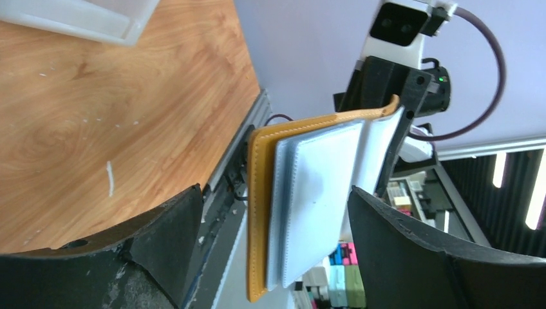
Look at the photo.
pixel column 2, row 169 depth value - 18 centimetres
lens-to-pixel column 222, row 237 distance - 45 centimetres
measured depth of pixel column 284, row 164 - 13 centimetres
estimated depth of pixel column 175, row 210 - 10 centimetres
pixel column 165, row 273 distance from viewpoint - 9 centimetres
